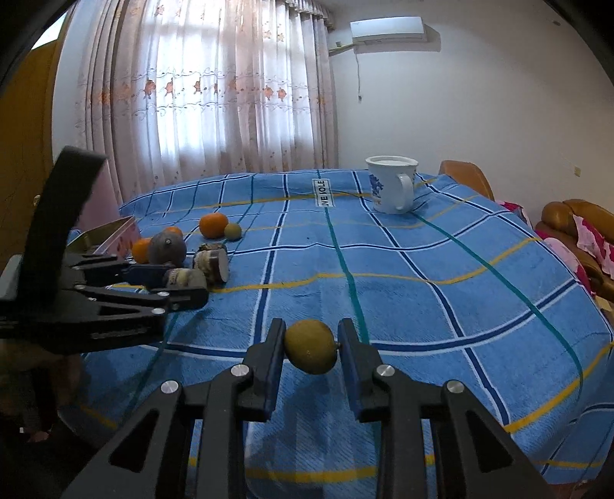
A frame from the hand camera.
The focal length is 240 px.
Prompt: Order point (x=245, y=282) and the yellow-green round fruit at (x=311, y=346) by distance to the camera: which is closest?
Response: yellow-green round fruit at (x=311, y=346)

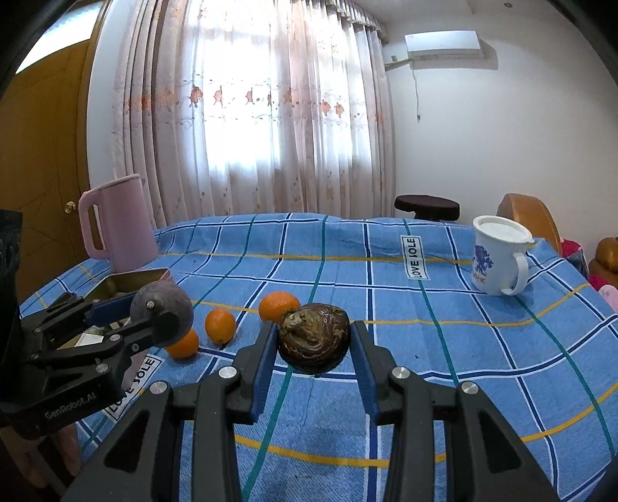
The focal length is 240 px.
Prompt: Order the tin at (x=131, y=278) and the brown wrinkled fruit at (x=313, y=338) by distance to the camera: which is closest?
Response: brown wrinkled fruit

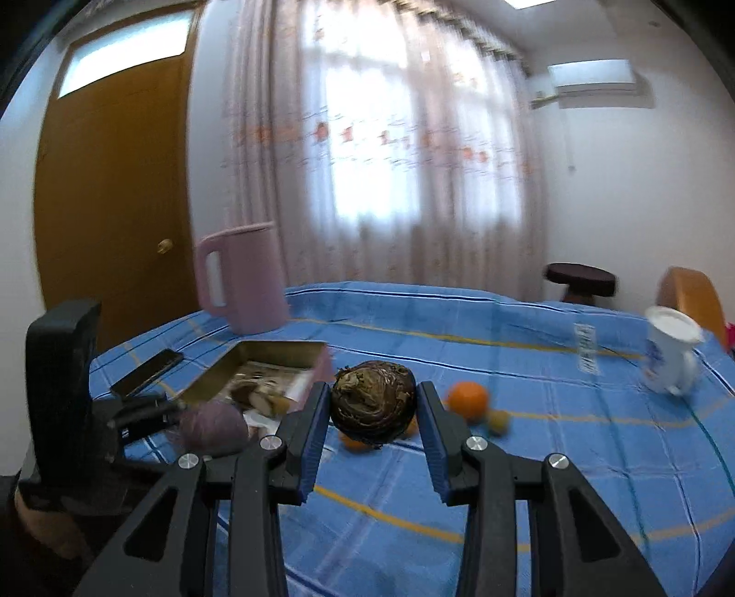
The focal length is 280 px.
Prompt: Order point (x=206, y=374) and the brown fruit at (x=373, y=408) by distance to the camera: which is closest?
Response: brown fruit at (x=373, y=408)

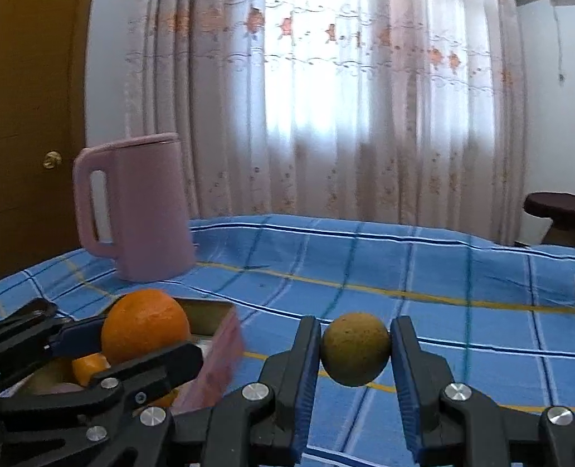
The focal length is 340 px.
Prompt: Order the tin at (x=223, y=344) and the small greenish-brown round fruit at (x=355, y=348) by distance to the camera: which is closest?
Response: small greenish-brown round fruit

